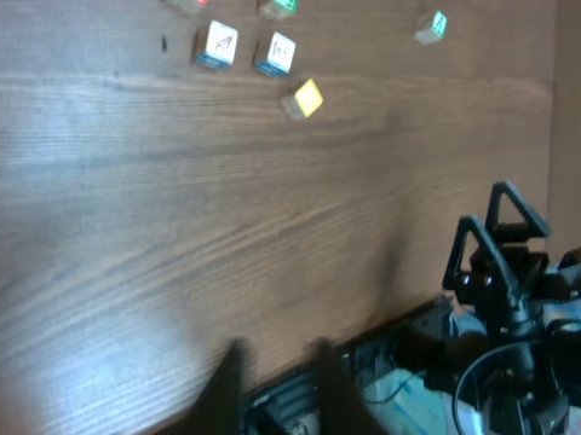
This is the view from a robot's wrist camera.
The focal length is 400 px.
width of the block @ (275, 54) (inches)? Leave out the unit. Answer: 1.5
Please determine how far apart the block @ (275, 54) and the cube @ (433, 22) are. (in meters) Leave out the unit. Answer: 0.281
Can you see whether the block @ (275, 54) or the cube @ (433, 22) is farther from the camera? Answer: cube
